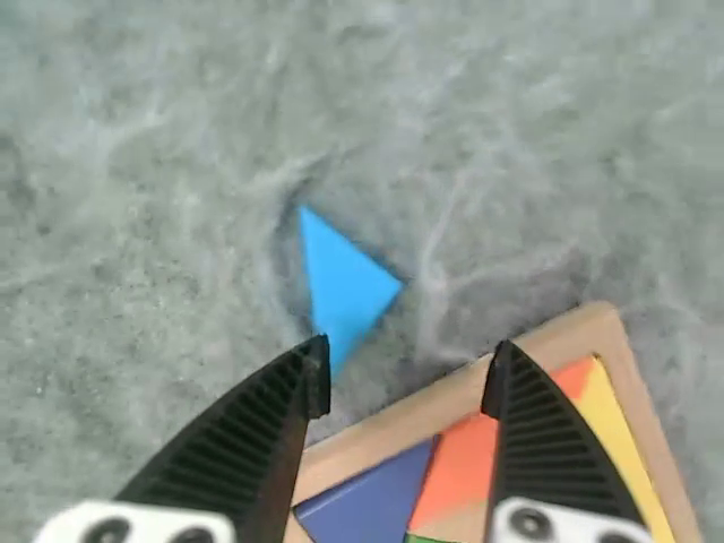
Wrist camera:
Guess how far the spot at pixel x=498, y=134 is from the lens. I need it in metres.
0.138m

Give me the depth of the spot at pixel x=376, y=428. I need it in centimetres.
15.3cm

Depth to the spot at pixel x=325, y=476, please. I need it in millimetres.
153mm

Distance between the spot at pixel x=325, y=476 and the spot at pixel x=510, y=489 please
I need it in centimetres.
8.3cm

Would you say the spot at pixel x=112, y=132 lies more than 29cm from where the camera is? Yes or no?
No

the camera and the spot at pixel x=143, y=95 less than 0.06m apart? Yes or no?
No

